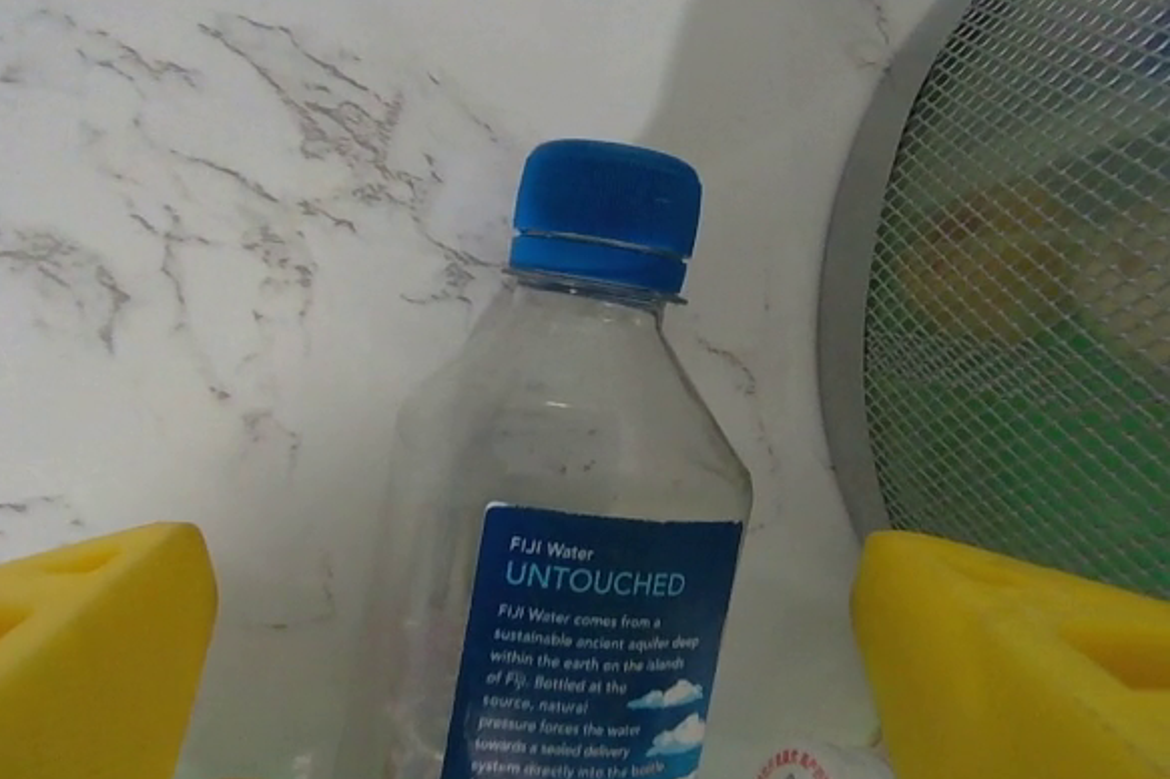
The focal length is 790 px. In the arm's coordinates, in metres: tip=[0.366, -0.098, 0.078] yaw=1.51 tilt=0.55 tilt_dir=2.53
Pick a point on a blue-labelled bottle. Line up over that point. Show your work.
Blue-labelled bottle: pixel (570, 496)
Where the gripper would land: (510, 542)
Error right in the picture: about 0.009 m
Error up in the picture: about 0.006 m
Picture right, in the arm's axes = (cos(yaw), sin(yaw)) = (cos(1.51), sin(1.51)) = (0.061, 0.998)
Picture up, in the arm's axes = (-sin(yaw), cos(yaw)) = (-0.998, 0.061)
Move = error right * picture right + error up * picture up = 0.009 * (0.061, 0.998) + 0.006 * (-0.998, 0.061) = (-0.005, 0.009) m
New position = tip + move = (0.366, -0.098) + (-0.005, 0.009) = (0.361, -0.089) m
Distance to move = sqrt((-0.005)^2 + 0.009^2) = 0.010 m
Lined up already (within 0.02 m)? 0.010 < 0.02, so yes
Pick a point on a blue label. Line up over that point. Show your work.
Blue label: pixel (597, 613)
Where the gripper would land: (510, 542)
Error right in the picture: about 0.012 m
Error up in the picture: about -0.011 m
Picture right, in the arm's axes = (cos(yaw), sin(yaw)) = (cos(1.51), sin(1.51)) = (0.061, 0.998)
Picture up, in the arm's axes = (-sin(yaw), cos(yaw)) = (-0.998, 0.061)
Move = error right * picture right + error up * picture up = 0.012 * (0.061, 0.998) + (-0.011) * (-0.998, 0.061) = (0.012, 0.011) m
New position = tip + move = (0.366, -0.098) + (0.012, 0.011) = (0.378, -0.087) m
Distance to move = sqrt(0.012^2 + 0.011^2) = 0.016 m
Lined up already (within 0.02 m)? 0.016 < 0.02, so yes
